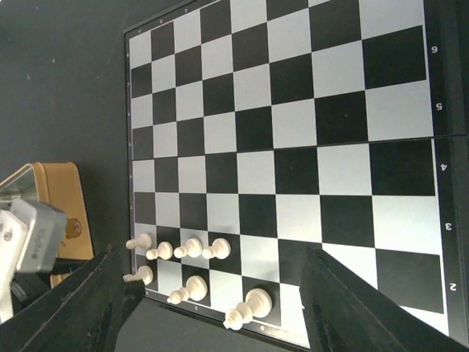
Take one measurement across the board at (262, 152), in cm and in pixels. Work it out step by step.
Physical size ≈ 26.3 cm
Endpoints: (129, 157), (450, 147)
Size in pixels = √((450 - 129)² + (157 - 147)²) = 321 px
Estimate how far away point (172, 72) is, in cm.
29.9
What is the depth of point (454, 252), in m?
0.168
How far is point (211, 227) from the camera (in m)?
0.267
